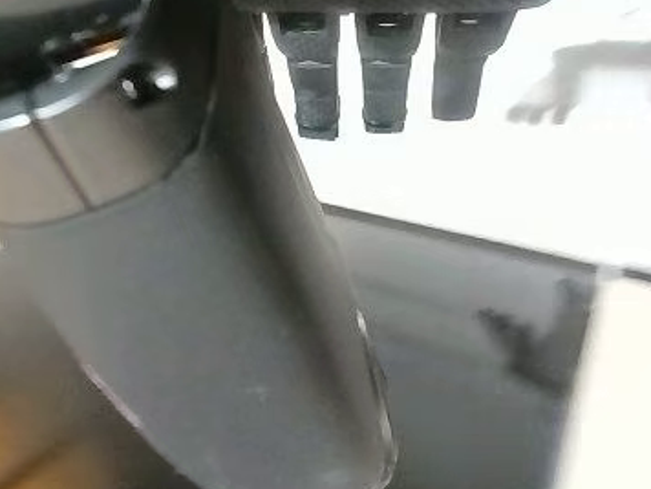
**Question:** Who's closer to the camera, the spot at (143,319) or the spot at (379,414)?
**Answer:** That would be the spot at (143,319).

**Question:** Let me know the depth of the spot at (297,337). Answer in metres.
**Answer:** Its depth is about 0.076 m.

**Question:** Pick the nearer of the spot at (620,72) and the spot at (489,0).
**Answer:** The spot at (489,0).

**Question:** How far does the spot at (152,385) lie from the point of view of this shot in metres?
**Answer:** Roughly 0.076 m.

